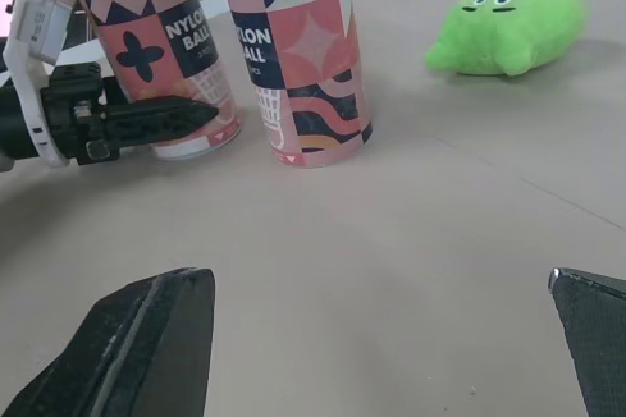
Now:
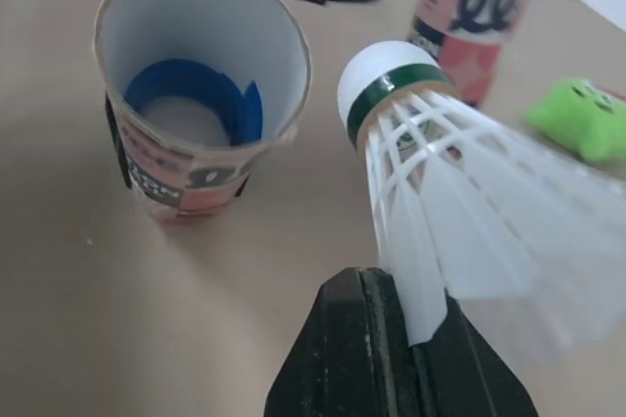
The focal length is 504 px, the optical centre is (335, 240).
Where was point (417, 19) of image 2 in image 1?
[234, 14]
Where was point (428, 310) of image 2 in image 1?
moved
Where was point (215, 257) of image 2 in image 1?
hidden
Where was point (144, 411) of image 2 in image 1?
out of view
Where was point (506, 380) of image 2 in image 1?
on the gripper
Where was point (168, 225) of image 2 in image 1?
hidden
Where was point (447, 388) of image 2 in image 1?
on the gripper
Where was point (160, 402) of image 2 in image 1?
out of view
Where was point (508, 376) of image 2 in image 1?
on the gripper
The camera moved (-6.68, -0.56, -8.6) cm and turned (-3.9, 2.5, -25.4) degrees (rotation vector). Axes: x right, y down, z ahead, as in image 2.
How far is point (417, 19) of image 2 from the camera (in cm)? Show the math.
Same point in image 1: (234, 14)
Lens distortion: small
Corrected for the turn = (234, 14) rotated by (3.9, -2.5, 25.4) degrees = (327, -57)
Parallax in x = 327 - 417 = -90 px
Pixels from centre = 327 - 335 = -8 px
Depth = (focal length · move right - pixels from centre · move ahead) / parallax = (504 · (-6.68) - (-8) · (-8.6)) / (-90) = (-3366.72 - 68.8) / (-90) = -3435.52 / (-90) = 38.2 cm
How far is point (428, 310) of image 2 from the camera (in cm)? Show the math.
Same point in image 1: it moved, so can't triangulate
Estimated depth ≈ 7.2 cm
